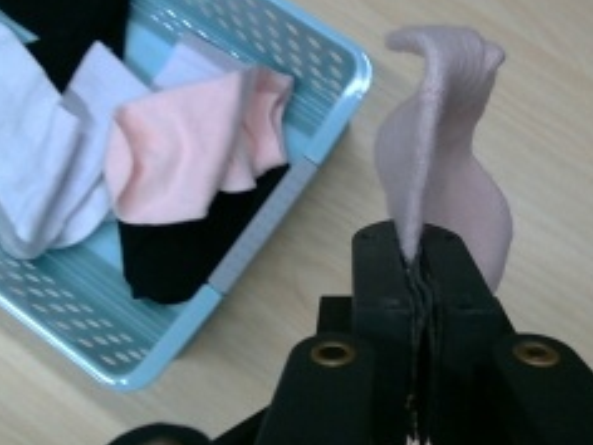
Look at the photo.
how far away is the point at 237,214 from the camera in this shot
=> roughly 34.0cm
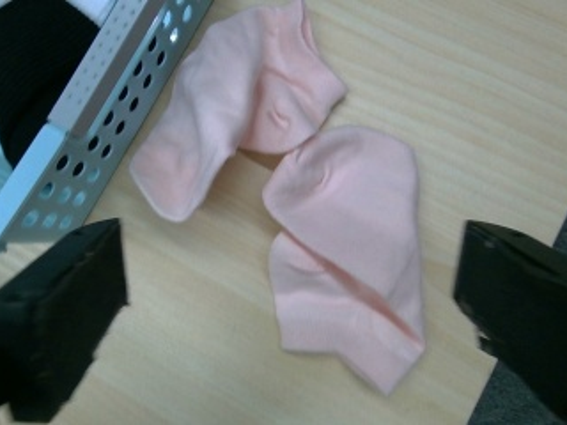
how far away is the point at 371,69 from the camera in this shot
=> roughly 23.3cm
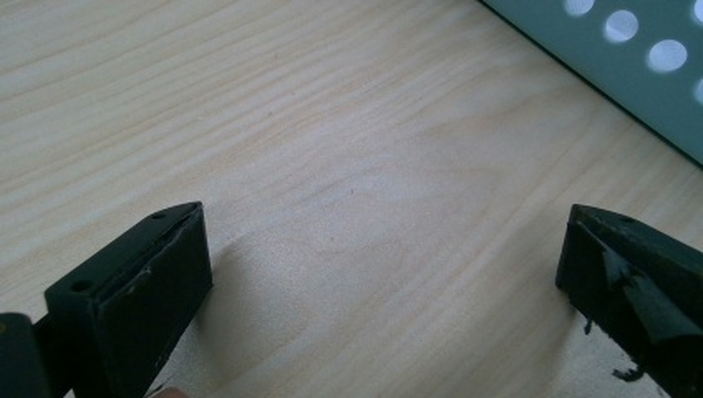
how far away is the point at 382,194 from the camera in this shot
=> roughly 13.8cm
